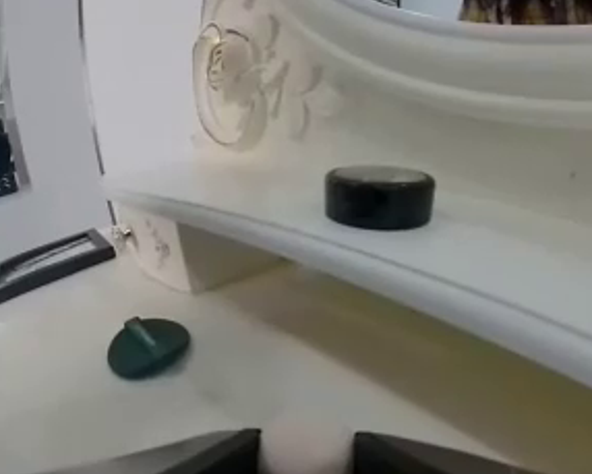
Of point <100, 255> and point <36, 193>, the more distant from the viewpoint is point <36, 193>.
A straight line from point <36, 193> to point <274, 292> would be 108.6 cm long.
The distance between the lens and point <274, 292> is 25.4 cm.
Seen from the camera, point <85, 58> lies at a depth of 91.4 cm.
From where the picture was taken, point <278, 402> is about 15.0 cm away.
